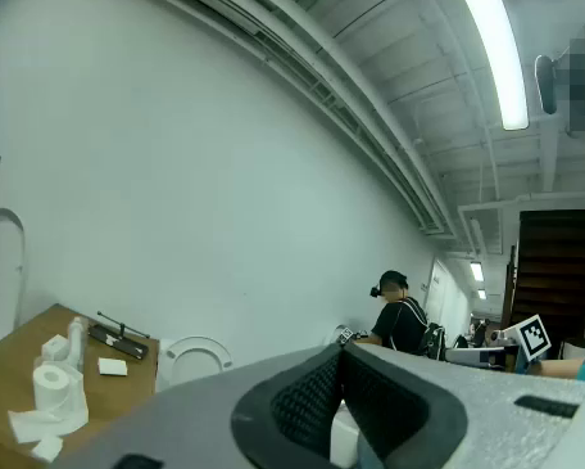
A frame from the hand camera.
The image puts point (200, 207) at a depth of 110 cm.
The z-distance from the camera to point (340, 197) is 165 cm.
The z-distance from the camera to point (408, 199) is 202 cm.
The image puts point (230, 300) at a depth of 115 cm.
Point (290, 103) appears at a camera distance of 142 cm.
